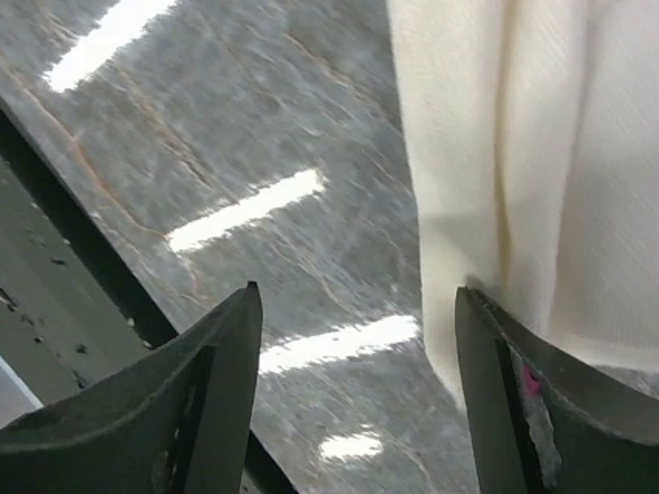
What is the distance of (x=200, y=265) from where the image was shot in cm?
22.0

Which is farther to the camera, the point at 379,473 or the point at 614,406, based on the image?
the point at 379,473

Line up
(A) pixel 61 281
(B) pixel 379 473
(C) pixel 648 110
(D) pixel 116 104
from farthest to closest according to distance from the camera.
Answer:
(A) pixel 61 281, (B) pixel 379 473, (D) pixel 116 104, (C) pixel 648 110

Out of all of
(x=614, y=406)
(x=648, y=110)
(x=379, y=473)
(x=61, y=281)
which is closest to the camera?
(x=614, y=406)

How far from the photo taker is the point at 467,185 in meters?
0.141

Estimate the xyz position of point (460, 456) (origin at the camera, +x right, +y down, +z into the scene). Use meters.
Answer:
(0.046, 0.073, 0.212)

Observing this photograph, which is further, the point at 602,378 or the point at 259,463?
the point at 259,463

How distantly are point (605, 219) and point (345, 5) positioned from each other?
0.079 m

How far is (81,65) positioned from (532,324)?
156mm

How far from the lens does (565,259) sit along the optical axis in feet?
0.472

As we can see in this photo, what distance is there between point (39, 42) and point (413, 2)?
0.431 ft

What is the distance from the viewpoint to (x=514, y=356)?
0.322 feet

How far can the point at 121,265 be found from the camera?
0.808ft

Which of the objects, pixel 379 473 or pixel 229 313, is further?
pixel 379 473

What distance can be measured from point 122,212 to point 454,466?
0.492 ft

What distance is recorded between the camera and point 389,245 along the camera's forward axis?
175mm

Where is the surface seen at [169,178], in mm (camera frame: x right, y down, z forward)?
(-53, -23, 202)

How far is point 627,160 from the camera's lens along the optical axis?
4.95 inches

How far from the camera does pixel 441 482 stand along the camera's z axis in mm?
225

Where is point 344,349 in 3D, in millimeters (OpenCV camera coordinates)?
(5, 35, 209)

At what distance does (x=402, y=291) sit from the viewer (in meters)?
0.182

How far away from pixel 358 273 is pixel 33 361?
0.687 ft
